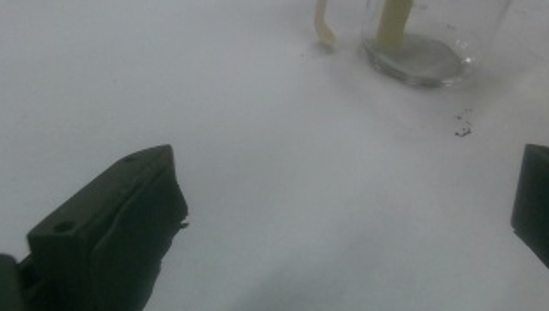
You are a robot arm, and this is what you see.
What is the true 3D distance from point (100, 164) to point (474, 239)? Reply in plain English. That's roughly 17.2 cm.
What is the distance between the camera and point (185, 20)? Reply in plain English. That's 28.2 cm.
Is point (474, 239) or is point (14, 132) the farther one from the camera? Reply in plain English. Point (14, 132) is further.
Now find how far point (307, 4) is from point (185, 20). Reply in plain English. I'd say 10.3 cm.
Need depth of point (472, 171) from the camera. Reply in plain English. 19.0 cm from the camera.
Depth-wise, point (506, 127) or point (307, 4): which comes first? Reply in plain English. Closer: point (506, 127)
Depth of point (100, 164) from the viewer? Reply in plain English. 18.3 cm.
